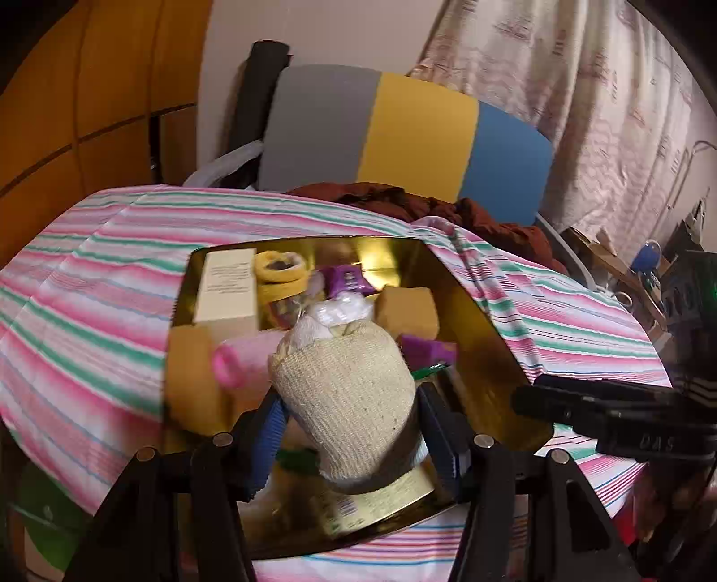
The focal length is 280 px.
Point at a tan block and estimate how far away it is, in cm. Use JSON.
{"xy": [405, 308], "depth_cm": 25.9}
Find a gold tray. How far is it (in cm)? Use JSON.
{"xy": [471, 305], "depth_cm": 26.3}
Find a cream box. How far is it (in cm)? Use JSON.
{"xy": [226, 286], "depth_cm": 21.7}
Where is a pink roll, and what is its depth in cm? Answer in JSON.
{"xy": [237, 358], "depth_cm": 16.6}
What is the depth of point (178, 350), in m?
0.16
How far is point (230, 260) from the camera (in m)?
0.24
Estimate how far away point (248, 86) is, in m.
0.77
